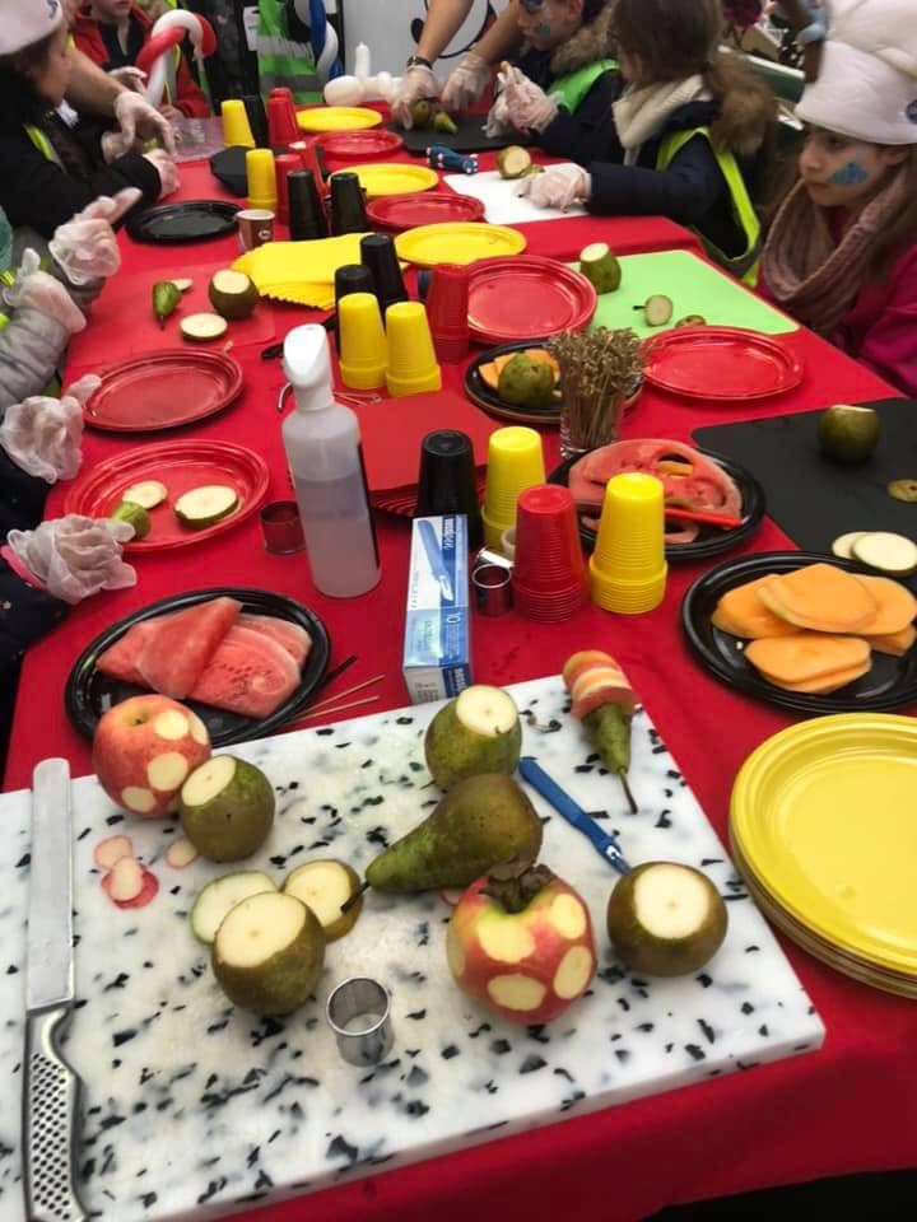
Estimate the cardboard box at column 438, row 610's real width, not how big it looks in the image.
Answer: About 1.9 in, judging by the image.
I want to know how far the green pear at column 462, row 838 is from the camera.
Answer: Roughly 29.3 in.
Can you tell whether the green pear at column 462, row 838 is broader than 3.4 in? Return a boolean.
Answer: False
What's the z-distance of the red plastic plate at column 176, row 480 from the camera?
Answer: The camera is 49.7 in from the red plastic plate at column 176, row 480.
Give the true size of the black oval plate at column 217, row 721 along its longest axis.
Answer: Looks like 9.0 in.
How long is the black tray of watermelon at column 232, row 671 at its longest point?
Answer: It's about 8.7 in long.
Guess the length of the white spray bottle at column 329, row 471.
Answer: Best guess, 9.4 in.
